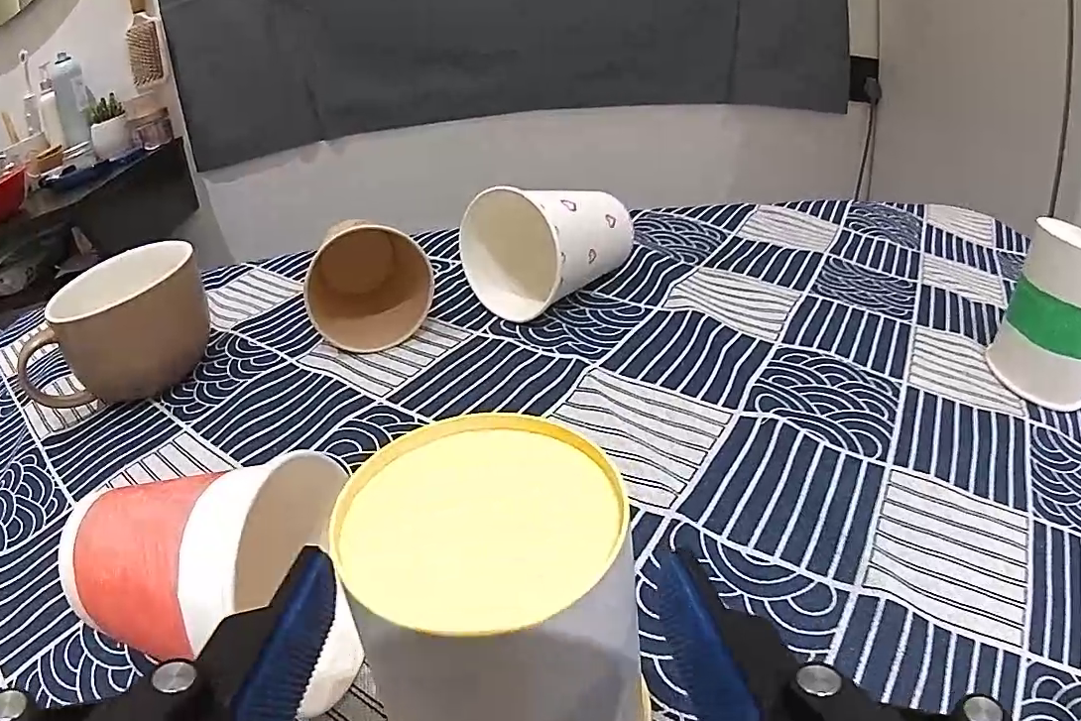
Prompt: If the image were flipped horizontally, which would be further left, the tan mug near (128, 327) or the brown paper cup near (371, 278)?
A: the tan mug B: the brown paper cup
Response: B

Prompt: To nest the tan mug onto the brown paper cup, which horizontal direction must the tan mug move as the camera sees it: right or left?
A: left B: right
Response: B

